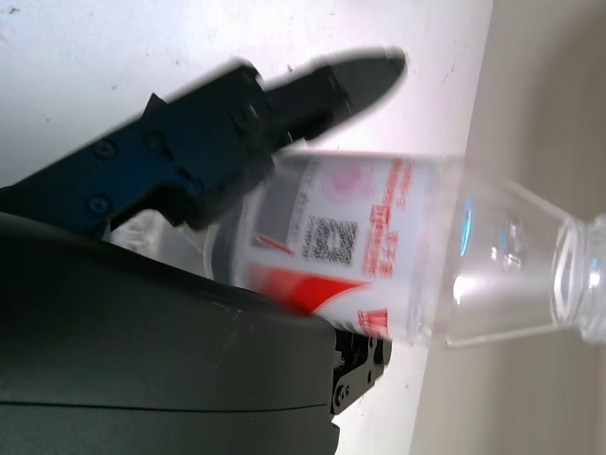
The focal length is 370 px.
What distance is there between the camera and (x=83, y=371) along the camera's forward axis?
5.1 cm

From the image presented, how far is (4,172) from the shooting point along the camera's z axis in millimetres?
118

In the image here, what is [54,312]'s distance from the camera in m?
0.048

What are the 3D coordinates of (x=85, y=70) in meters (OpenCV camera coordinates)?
(-0.082, -0.057, 0.134)

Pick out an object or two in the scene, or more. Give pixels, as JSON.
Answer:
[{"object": "bottle", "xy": [398, 245]}]

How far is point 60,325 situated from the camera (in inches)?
1.92

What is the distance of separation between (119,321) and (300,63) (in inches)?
8.63

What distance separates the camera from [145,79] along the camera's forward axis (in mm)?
154

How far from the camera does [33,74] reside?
0.396 feet

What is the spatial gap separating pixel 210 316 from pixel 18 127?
105mm

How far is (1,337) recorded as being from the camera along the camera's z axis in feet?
0.144

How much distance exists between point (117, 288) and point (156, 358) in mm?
13

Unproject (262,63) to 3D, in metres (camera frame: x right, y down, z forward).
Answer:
(-0.027, -0.093, 0.210)

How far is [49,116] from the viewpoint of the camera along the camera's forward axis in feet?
0.415
